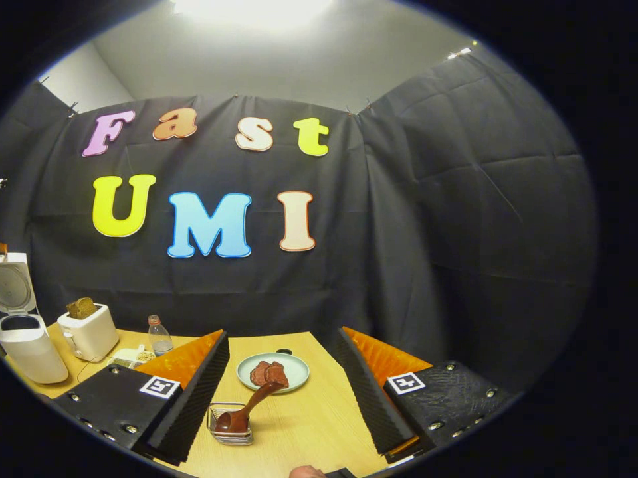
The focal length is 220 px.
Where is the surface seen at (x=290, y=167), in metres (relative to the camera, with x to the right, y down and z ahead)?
(-0.123, -0.382, 0.946)

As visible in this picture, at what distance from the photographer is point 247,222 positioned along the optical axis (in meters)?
0.84

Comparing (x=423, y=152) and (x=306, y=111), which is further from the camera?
(x=306, y=111)

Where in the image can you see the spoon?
[247,408]

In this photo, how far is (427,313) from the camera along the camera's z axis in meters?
0.67

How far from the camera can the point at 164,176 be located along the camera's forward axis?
690 mm

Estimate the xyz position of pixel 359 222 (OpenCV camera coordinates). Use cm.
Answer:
(19.0, -8.5, 98.4)

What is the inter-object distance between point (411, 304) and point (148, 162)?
1.28 metres

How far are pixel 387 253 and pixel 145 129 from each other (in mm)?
1301

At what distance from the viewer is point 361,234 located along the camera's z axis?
97.2 cm

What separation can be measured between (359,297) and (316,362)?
1.368 ft

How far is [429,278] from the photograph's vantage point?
710mm

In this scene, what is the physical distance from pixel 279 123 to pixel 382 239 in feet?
2.71

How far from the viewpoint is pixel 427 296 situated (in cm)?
69.3

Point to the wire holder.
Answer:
(230, 432)

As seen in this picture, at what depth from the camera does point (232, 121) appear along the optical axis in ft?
2.75

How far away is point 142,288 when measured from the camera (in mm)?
618

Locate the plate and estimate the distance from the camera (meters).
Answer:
(299, 373), 0.468 meters

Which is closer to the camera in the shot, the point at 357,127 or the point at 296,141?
the point at 296,141

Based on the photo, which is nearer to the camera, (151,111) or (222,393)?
(222,393)

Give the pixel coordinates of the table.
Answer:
(312, 411)
